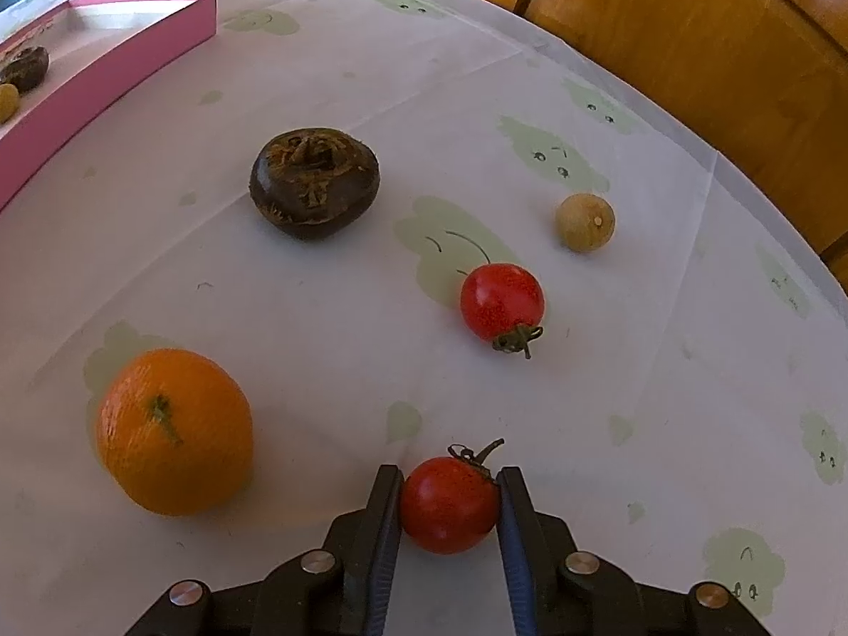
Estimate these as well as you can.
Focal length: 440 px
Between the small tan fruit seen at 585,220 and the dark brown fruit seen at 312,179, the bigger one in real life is the dark brown fruit.
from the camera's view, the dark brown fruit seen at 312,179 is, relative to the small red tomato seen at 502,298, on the left.
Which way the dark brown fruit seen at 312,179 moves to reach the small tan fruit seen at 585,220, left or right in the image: right.
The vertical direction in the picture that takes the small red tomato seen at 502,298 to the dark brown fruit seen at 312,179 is up.
